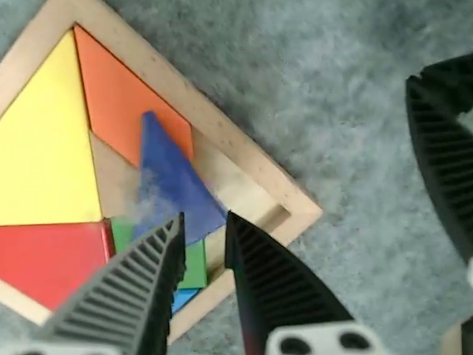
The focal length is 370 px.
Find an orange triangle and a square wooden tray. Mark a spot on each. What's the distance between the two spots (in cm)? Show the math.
Orange triangle: at (123, 98), depth ≈ 12.3 cm
Square wooden tray: at (248, 151), depth ≈ 13.6 cm
Gap in the image plane ≈ 4.5 cm
Depth gap = 13.6 - 12.3 = 1.3 cm
Straight-line distance = √(gap in the image plane² + depth gap²) = √(4.5² + 1.3²) = 4.7 cm
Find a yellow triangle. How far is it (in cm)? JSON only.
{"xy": [36, 155], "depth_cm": 13.1}
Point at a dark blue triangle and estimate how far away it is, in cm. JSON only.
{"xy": [168, 176], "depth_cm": 13.4}
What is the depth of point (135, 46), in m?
0.119
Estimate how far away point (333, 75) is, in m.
0.126
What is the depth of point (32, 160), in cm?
13.2
